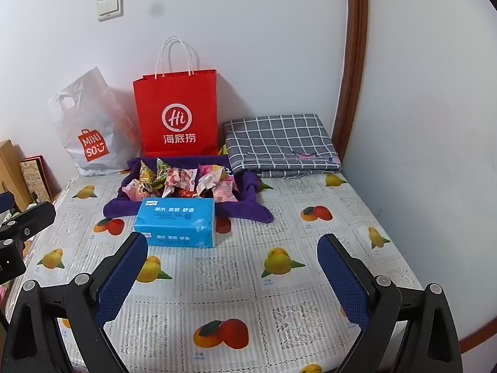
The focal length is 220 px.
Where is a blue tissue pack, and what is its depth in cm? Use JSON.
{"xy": [173, 222], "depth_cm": 37.8}
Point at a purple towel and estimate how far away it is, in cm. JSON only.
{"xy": [246, 208], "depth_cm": 45.8}
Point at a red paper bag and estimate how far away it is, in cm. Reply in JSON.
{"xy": [175, 104], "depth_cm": 54.1}
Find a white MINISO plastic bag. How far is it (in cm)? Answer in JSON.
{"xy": [96, 131], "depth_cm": 50.9}
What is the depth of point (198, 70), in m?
0.596
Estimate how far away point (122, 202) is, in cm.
44.7
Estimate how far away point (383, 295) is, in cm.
5.6
